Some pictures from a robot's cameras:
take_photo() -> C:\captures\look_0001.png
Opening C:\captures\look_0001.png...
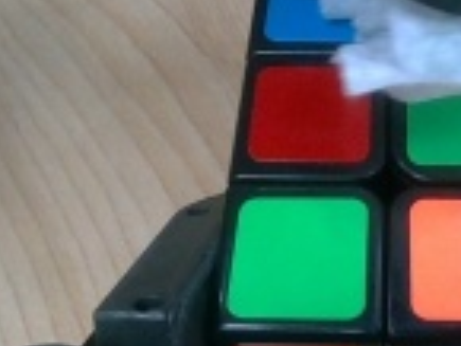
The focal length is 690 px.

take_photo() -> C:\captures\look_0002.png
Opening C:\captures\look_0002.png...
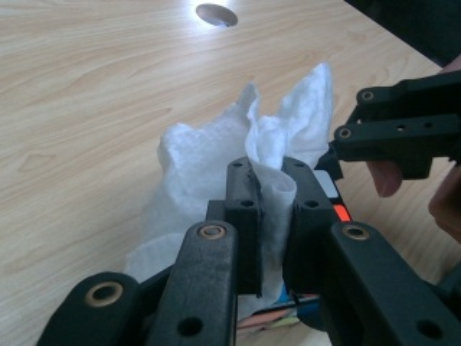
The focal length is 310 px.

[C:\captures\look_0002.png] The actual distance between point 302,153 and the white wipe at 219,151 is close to 3.0 cm.
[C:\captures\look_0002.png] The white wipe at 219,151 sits 11.5 cm from the camera.
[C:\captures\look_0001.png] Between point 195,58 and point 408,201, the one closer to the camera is point 408,201.
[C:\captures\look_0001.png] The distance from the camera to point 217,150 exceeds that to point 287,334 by 12.1 cm.
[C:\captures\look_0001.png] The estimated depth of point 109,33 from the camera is 21.6 cm.
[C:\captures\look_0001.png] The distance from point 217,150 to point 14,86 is 6.3 cm.
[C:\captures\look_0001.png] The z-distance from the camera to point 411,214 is 6.7 cm.
